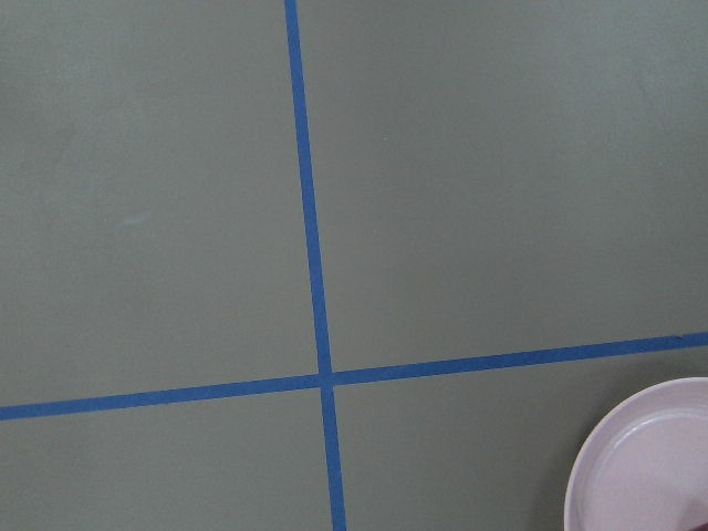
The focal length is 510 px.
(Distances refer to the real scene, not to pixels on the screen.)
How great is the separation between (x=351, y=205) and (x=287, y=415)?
172 millimetres

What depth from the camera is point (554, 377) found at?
38.8 cm

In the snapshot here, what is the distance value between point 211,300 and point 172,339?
0.142 feet

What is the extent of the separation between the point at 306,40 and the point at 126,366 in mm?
307

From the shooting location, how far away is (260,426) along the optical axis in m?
0.392

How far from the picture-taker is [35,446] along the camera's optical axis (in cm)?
39.7

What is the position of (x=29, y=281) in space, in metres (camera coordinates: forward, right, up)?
(0.417, -0.264, -0.011)

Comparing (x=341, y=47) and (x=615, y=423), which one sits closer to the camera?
(x=615, y=423)

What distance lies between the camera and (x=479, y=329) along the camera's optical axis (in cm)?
39.6

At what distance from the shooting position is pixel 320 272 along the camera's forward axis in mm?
408

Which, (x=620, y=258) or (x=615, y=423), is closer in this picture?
(x=615, y=423)

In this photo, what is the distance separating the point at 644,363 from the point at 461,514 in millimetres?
178

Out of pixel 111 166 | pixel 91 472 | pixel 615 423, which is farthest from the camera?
pixel 111 166

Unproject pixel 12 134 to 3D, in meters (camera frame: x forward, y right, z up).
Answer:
(0.437, -0.292, 0.114)

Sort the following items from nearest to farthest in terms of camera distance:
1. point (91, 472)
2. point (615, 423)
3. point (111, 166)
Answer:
point (615, 423), point (91, 472), point (111, 166)

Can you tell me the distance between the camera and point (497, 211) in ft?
1.341

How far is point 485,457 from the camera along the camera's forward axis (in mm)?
382

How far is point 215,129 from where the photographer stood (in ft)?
1.408

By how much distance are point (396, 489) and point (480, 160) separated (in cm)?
26.3

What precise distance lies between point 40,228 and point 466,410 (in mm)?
373

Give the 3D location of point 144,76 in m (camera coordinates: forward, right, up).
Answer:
(0.439, -0.179, 0.163)

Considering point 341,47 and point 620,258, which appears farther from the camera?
point 341,47

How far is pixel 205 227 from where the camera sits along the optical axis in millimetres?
417
